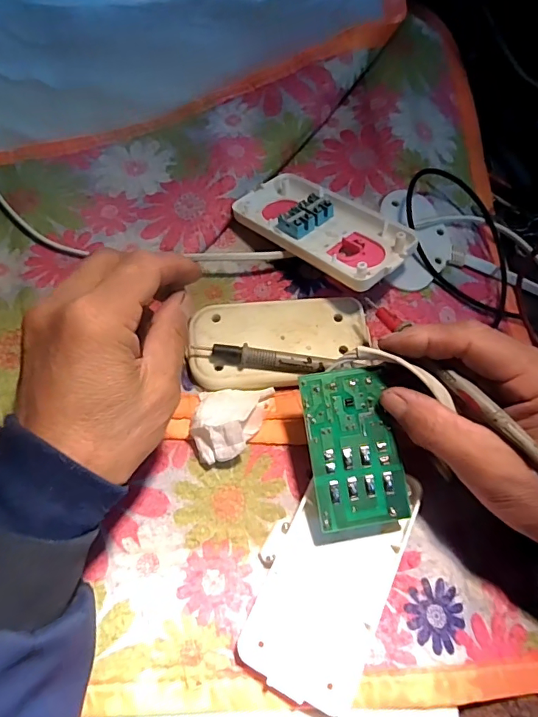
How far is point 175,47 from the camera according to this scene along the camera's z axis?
1.418ft

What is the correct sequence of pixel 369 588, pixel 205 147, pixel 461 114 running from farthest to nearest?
pixel 461 114 → pixel 205 147 → pixel 369 588

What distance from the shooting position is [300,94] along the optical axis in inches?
14.58

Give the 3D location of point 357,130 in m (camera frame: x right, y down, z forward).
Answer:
(0.072, -0.186, 0.385)

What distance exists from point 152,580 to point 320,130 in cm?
35.8

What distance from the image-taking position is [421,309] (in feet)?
1.06

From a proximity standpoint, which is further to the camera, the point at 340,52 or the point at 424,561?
the point at 340,52

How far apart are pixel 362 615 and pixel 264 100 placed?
0.37 meters

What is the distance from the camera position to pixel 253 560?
10.63 inches

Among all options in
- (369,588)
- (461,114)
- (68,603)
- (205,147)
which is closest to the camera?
(68,603)

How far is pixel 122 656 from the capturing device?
0.807ft

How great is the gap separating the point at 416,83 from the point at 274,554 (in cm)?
38.3

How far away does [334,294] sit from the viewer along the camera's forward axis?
0.32m

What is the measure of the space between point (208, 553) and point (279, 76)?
14.11 inches

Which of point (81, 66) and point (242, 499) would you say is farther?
point (81, 66)

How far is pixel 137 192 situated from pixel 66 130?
111 millimetres

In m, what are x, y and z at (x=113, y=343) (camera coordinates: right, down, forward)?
(-0.069, -0.007, 0.207)

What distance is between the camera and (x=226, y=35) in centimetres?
45.0

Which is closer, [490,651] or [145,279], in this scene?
[145,279]

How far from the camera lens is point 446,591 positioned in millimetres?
264

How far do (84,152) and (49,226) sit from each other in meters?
0.08

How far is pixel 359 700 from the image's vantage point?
0.24 metres

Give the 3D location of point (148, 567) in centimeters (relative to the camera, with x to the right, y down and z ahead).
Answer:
(-6.8, 11.7, 26.7)
